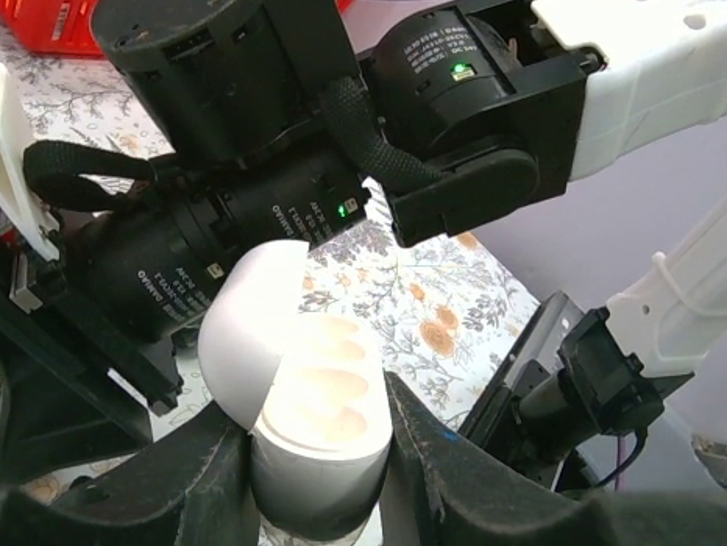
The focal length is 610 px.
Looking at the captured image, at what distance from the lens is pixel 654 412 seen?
1.544ft

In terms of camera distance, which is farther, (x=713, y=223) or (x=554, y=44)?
(x=713, y=223)

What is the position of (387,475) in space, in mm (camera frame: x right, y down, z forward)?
(5, 39, 116)

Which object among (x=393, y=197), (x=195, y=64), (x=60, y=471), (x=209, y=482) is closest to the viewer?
(x=209, y=482)

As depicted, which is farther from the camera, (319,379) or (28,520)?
(319,379)

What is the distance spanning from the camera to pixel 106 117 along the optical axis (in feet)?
1.65

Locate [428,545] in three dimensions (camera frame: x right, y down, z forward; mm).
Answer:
(8, 32, 72)

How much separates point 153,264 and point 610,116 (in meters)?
0.18

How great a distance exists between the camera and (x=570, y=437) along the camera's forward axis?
1.722 feet

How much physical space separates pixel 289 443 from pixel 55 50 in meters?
0.52

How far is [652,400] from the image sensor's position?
464 mm

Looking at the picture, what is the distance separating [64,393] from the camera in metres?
0.24

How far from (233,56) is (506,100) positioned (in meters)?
0.09

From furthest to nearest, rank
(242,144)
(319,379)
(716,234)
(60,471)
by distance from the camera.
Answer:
(716,234) > (60,471) > (242,144) > (319,379)

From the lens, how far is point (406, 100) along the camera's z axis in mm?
231

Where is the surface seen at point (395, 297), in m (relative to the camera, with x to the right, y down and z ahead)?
(0.030, 0.023, 0.581)

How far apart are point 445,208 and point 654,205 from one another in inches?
23.17

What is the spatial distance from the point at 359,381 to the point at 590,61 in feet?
0.54

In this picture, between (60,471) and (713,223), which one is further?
(713,223)

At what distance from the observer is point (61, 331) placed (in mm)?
215

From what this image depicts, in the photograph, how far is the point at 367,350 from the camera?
125 mm

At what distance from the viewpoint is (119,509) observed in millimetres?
65

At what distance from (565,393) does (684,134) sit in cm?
35.0
